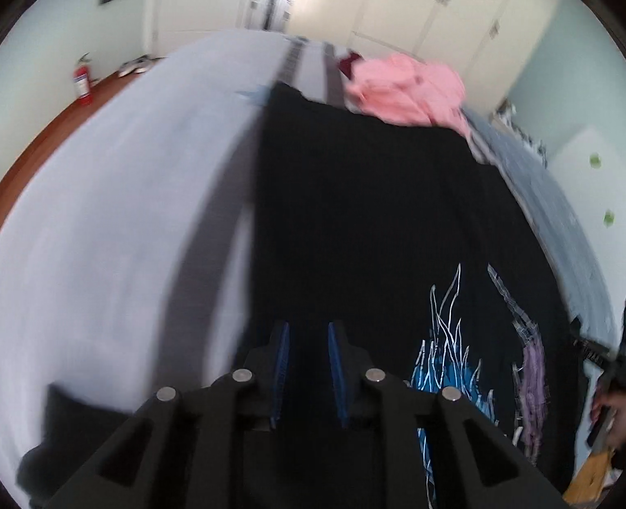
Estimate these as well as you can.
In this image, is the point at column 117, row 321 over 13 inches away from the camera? no
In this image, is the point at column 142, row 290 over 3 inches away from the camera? yes
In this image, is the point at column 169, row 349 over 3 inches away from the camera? yes
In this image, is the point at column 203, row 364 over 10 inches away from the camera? no
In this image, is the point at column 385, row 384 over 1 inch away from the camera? yes
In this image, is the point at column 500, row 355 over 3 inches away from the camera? yes
